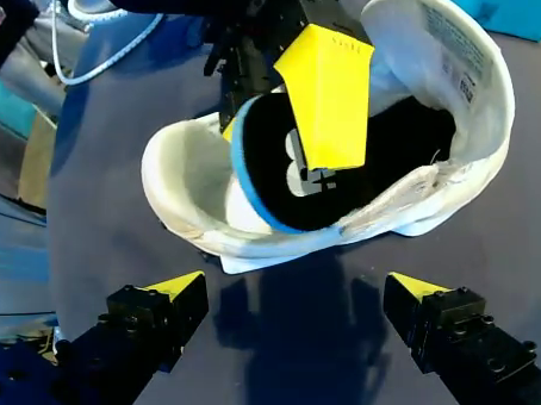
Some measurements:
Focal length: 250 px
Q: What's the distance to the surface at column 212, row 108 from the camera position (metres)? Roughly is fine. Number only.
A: 0.23
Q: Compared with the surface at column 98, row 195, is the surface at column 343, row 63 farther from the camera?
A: No
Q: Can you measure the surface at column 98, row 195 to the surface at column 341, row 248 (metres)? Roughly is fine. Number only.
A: 0.25
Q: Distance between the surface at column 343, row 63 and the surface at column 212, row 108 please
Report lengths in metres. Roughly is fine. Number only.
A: 0.19
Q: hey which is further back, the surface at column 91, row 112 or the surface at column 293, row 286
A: surface at column 91, row 112
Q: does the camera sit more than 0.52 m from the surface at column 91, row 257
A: No
